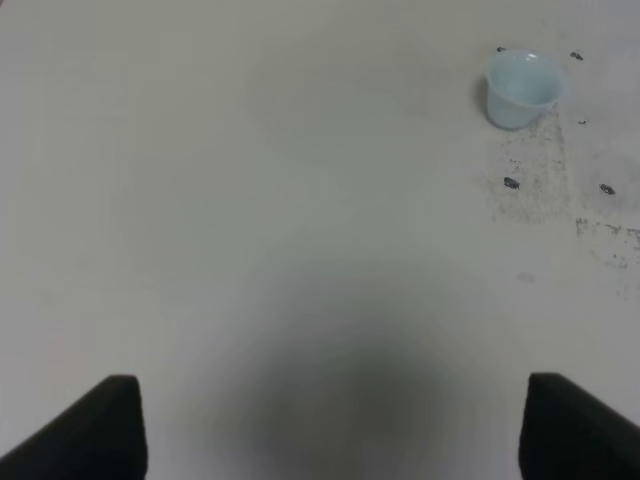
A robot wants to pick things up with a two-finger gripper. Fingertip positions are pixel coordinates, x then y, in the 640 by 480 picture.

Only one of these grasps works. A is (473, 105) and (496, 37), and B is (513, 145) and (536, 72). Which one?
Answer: B

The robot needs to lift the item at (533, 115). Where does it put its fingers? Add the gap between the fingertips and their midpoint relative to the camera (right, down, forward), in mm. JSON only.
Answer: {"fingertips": [[464, 83], [562, 122]], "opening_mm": 81, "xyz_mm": [147, -110, 478]}

